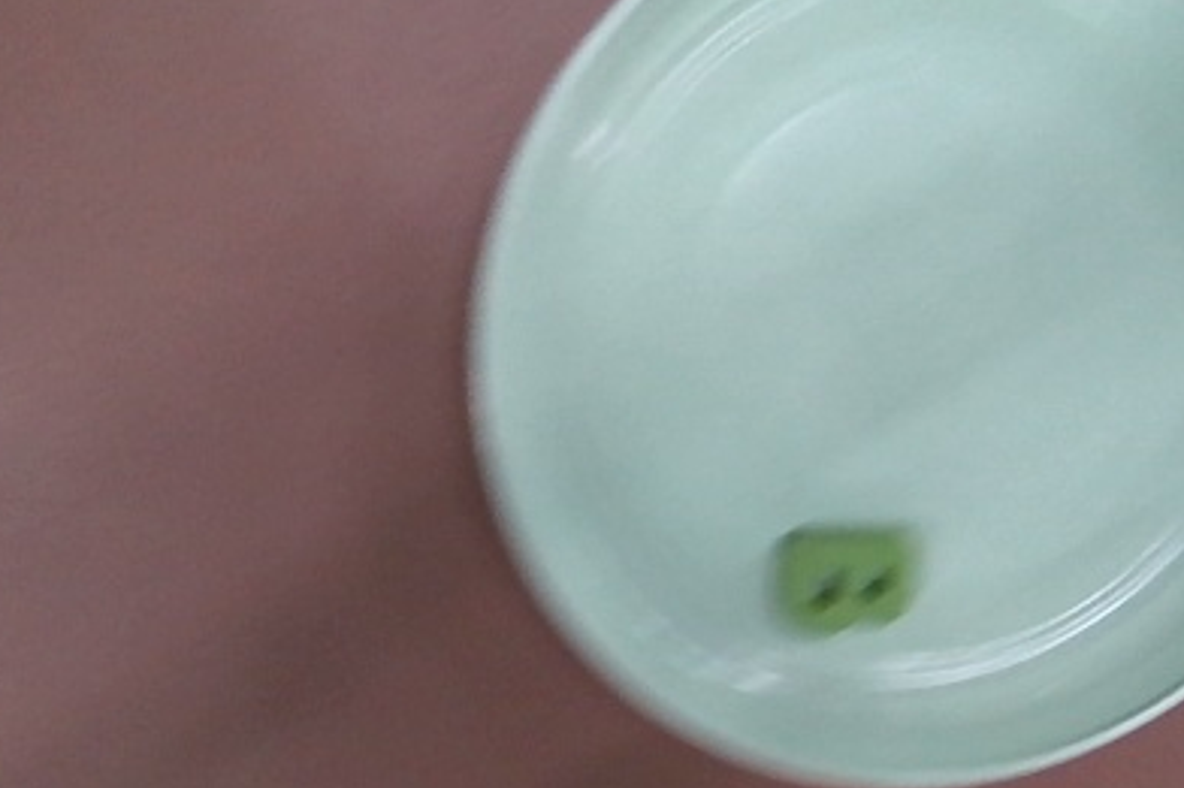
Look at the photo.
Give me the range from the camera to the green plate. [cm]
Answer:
About 24.2 cm
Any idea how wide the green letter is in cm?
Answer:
About 3.2 cm
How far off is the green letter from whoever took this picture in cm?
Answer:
About 27.3 cm
